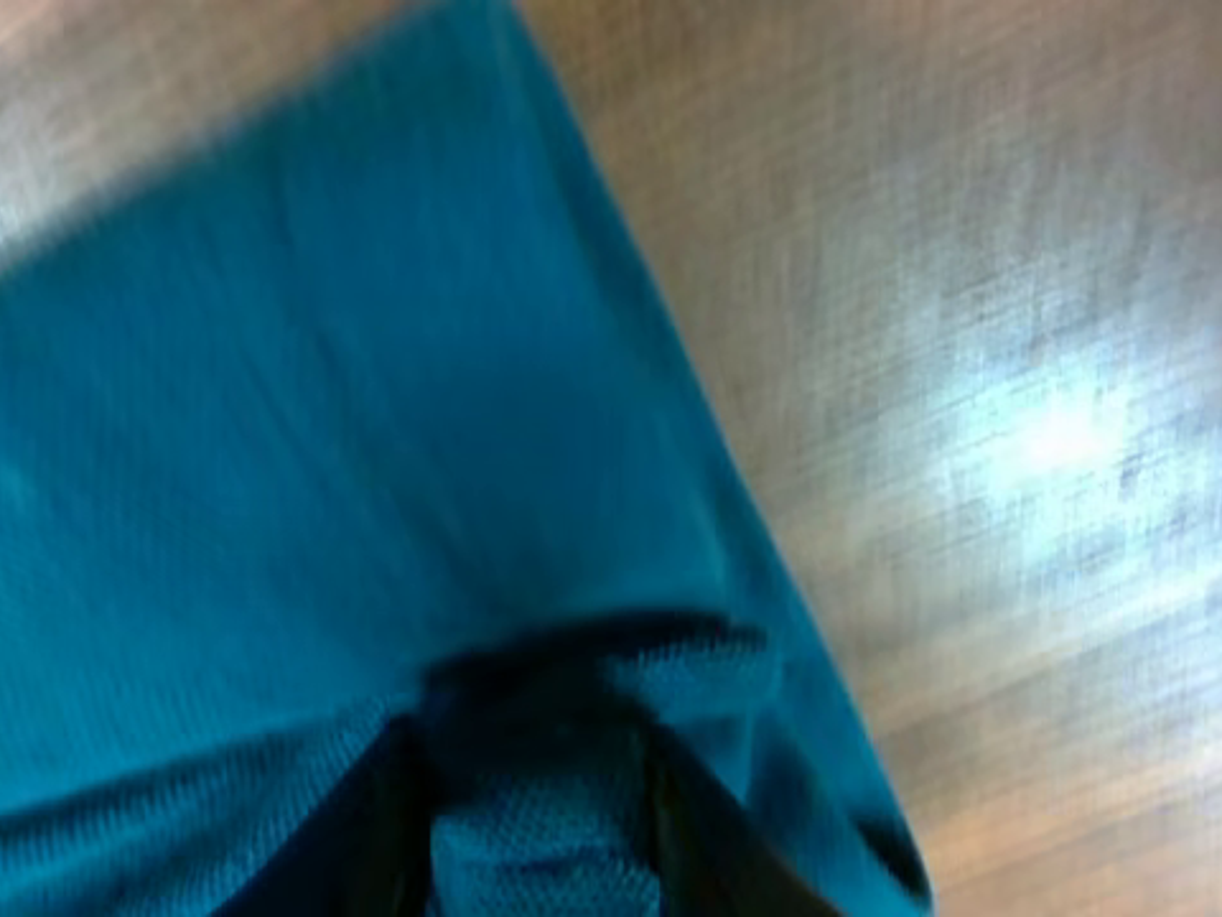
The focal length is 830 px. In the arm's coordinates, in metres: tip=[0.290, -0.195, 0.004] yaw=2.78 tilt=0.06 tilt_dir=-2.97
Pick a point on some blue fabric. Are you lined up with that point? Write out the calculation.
Blue fabric: at (294, 447)
Going straight down, the gripper lands at: (540, 720)
Error right in the image ≈ -0.027 m
Error up in the image ≈ 0.034 m
Image right, in the arm's axes = (cos(yaw), sin(yaw)) = (cos(2.78), sin(2.78)) = (-0.935, 0.354)
Image up, in the arm's axes = (-sin(yaw), cos(yaw)) = (-0.354, -0.935)
Move = error right × image right + error up × image up = -0.027 × (-0.935, 0.354) + 0.034 × (-0.354, -0.935) = (0.013, -0.041) m
Goal = tip + move = (0.290, -0.195) + (0.013, -0.041) = (0.303, -0.236) m
Distance to move = √(0.013² + (-0.041)²) = 0.043 m
Lined up (within 0.02 m)? 0.043 ≥ 0.02, so no
